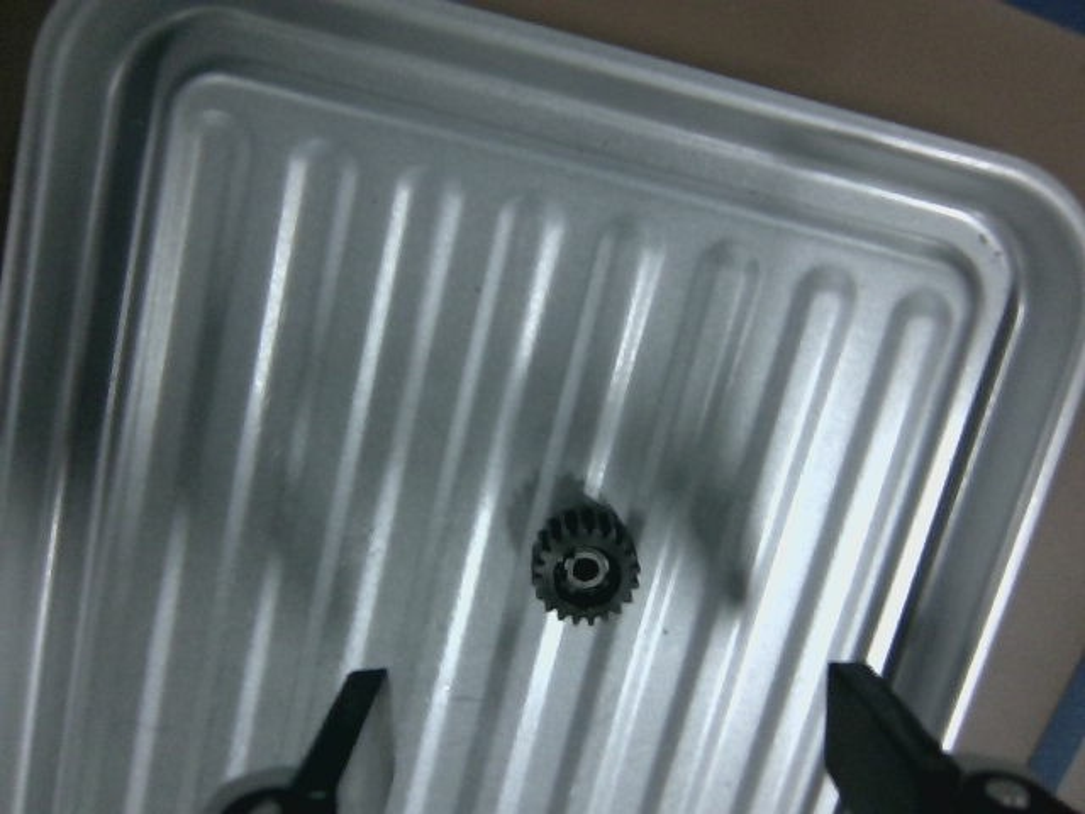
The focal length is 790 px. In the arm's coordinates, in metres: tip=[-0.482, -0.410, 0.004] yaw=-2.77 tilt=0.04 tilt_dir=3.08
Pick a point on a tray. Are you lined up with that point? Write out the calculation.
Tray: at (256, 255)
Spot straight below the gripper: (599, 668)
Offset right in the image ≈ -0.065 m
Offset up in the image ≈ 0.089 m
Image right, in the arm's axes = (cos(yaw), sin(yaw)) = (cos(-2.77), sin(-2.77)) = (-0.932, -0.363)
Image up, in the arm's axes = (-sin(yaw), cos(yaw)) = (0.363, -0.932)
Move = offset right · image right + offset up · image up = -0.065 · (-0.932, -0.363) + 0.089 · (0.363, -0.932) = (0.093, -0.059) m
New position = tip + move = (-0.482, -0.410) + (0.093, -0.059) = (-0.389, -0.469) m
Length of the move = √(0.093² + (-0.059)²) = 0.110 m
Lined up (within 0.02 m)? 0.110 ≥ 0.02, so no
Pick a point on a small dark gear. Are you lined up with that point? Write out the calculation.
Small dark gear: at (585, 572)
Spot straight below the gripper: (599, 668)
Offset right in the image ≈ -0.003 m
Offset up in the image ≈ 0.025 m
Image right, in the arm's axes = (cos(yaw), sin(yaw)) = (cos(-2.77), sin(-2.77)) = (-0.932, -0.363)
Image up, in the arm's axes = (-sin(yaw), cos(yaw)) = (0.363, -0.932)
Move = offset right · image right + offset up · image up = -0.003 · (-0.932, -0.363) + 0.025 · (0.363, -0.932) = (0.012, -0.022) m
New position = tip + move = (-0.482, -0.410) + (0.012, -0.022) = (-0.470, -0.432) m
Length of the move = √(0.012² + (-0.022)²) = 0.025 m
Lined up (within 0.02 m)? 0.025 ≥ 0.02, so no
